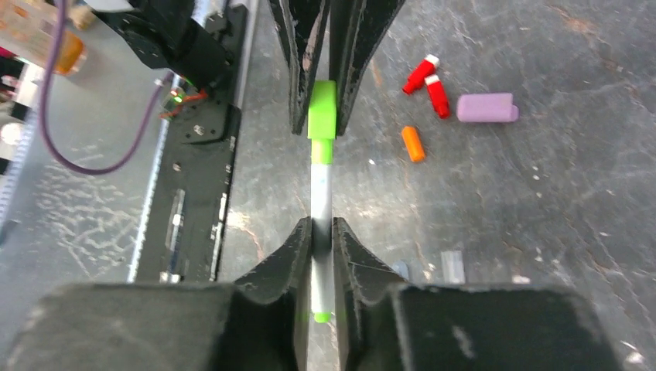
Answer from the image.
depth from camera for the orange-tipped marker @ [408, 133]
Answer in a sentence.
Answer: From the lens, the orange-tipped marker @ [408, 133] is about 29.3 cm away.
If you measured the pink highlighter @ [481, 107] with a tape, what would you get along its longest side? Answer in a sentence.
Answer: In real life, the pink highlighter @ [481, 107] is about 4.5 cm long.
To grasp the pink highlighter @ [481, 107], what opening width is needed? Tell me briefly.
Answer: Width-wise, the pink highlighter @ [481, 107] comes in at 2.3 cm.
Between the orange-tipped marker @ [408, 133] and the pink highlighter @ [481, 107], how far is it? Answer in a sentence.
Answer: In the real scene, the pink highlighter @ [481, 107] and the orange-tipped marker @ [408, 133] are separated by 6.1 cm, point to point.
